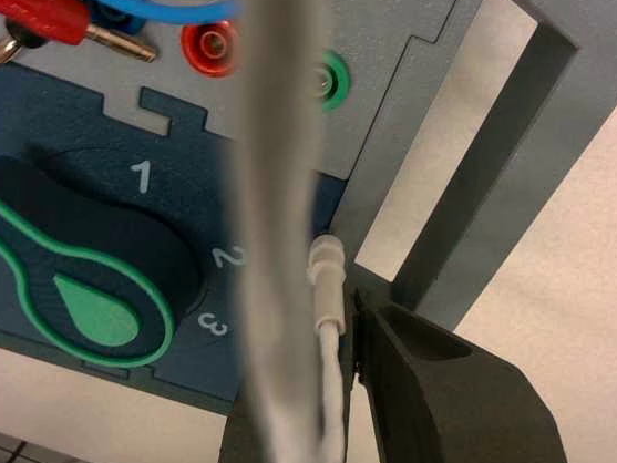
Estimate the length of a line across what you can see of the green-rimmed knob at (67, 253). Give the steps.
True size ≈ 3.8 cm
Edges: (33, 322), (94, 200)
Size in the image = √((94 − 33)² + (322 − 200)²) = 136 px
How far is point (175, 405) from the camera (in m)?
0.321
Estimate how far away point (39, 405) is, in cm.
34.1
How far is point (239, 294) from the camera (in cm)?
14.3
